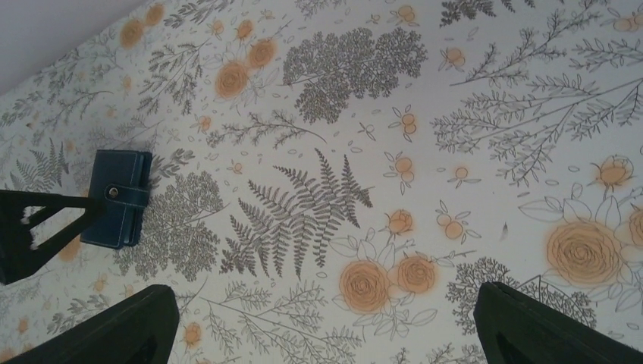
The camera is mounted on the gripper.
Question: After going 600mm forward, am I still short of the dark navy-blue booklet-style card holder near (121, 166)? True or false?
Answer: false

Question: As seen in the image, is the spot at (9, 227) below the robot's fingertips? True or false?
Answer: false

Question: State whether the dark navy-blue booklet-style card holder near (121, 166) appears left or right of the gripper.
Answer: left

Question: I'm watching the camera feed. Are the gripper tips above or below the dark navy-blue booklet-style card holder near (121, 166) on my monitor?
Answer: below

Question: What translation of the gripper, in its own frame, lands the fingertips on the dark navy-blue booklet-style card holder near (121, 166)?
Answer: left: 223mm, down: 58mm and forward: 242mm

